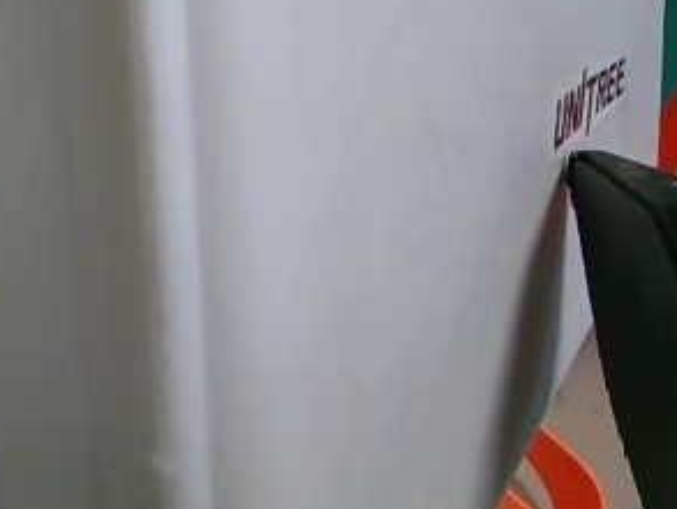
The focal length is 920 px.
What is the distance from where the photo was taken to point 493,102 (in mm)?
108

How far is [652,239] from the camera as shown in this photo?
4.11 inches

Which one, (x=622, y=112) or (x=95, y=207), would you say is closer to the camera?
(x=95, y=207)

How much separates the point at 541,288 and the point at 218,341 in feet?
0.25

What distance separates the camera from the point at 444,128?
3.79 inches

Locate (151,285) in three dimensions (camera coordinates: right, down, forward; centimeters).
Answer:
(-1.4, 0.2, 6.8)

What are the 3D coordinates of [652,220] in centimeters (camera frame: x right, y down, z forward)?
(3.6, -0.4, 10.6)

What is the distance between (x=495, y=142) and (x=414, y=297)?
0.03m

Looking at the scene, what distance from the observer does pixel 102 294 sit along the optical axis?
0.230ft

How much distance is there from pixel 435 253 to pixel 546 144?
37 mm

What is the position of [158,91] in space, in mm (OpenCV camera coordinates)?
(-13, -12, 63)

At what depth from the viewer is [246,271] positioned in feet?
0.23

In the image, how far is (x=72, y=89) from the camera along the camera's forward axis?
6.6cm

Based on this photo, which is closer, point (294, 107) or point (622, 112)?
point (294, 107)

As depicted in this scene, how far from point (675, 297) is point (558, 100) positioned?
0.04 m

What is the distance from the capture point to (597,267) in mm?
120

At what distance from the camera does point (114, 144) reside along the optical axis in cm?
6.6

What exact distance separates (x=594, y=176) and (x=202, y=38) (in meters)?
0.07

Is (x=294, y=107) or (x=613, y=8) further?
(x=613, y=8)

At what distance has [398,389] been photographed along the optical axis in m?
0.09

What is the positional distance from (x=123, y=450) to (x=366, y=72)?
0.123 ft
